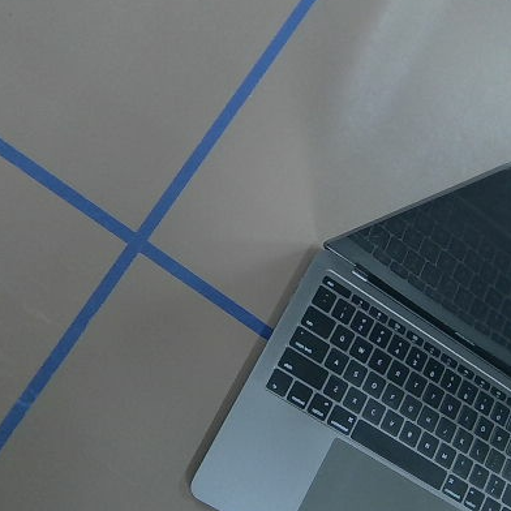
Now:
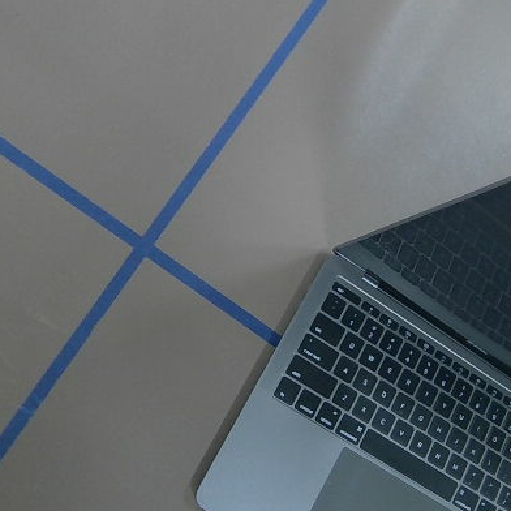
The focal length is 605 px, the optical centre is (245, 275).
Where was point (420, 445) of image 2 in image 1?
[410, 434]
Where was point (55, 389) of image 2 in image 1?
[51, 382]
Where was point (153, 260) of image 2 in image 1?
[146, 255]
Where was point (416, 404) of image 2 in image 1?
[406, 395]
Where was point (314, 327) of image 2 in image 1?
[305, 320]
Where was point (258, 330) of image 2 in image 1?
[250, 323]
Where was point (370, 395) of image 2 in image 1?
[361, 386]
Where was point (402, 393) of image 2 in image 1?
[391, 384]
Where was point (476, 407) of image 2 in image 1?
[464, 397]
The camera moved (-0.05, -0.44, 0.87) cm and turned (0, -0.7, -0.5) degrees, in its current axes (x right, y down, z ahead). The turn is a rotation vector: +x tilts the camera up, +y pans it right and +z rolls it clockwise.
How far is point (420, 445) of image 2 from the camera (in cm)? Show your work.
Match in image 1: (410, 434)
Lens distortion: small
Corrected for the turn = (410, 434) rotated by (0, 0.7, 0.5) degrees = (417, 436)
Parallax in y = 436 - 445 = -9 px, too small to triangulate
Depth by eye ≈ 48.2 cm
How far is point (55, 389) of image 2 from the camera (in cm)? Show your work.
Match in image 1: (51, 382)
Lens distortion: small
Corrected for the turn = (51, 382) rotated by (0, 0.7, 0.5) degrees = (58, 380)
Parallax in y = 380 - 389 = -9 px, too small to triangulate
Depth by eye ≈ 41.7 cm
